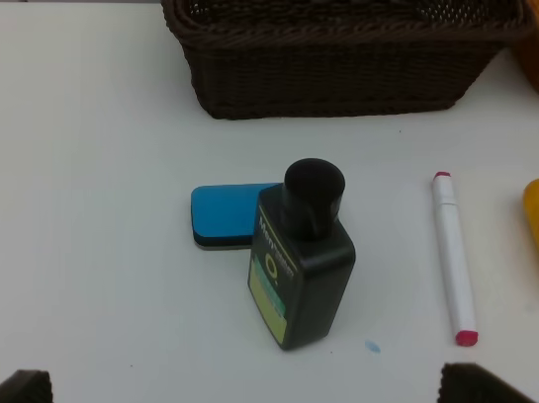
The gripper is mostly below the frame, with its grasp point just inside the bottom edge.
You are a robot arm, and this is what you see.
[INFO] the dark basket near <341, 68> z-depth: 47.7 centimeters.
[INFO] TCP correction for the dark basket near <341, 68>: Right 8.9 centimeters / up 1.4 centimeters.
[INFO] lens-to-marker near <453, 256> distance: 43.7 centimeters.
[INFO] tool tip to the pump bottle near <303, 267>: 20.3 centimeters.
